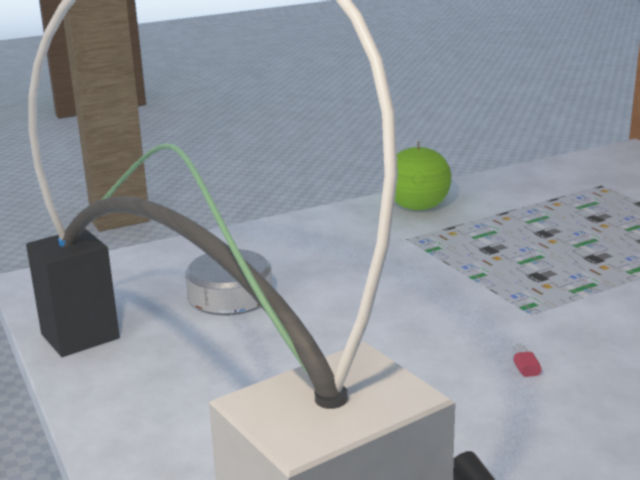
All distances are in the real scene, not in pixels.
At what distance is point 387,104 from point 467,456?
0.233 m

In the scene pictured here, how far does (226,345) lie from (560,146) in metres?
2.550

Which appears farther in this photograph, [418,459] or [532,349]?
[532,349]

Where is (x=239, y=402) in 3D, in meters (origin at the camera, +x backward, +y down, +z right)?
(-0.526, 0.088, -0.044)

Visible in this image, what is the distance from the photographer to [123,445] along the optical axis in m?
0.748

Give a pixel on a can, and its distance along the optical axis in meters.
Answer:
(220,287), 0.918 meters

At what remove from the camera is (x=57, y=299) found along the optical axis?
33.34 inches

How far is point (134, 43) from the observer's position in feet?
12.174

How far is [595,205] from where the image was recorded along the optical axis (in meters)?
1.156

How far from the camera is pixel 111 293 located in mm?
876

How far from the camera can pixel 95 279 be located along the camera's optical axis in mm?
862

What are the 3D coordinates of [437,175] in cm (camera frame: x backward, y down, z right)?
(-111.9, -7.5, 13.6)

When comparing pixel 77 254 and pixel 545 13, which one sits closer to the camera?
pixel 77 254

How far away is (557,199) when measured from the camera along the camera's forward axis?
3.860 ft

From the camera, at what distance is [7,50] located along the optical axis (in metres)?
4.774

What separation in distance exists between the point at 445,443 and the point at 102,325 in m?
0.442

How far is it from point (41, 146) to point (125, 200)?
2787 millimetres

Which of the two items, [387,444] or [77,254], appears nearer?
[387,444]
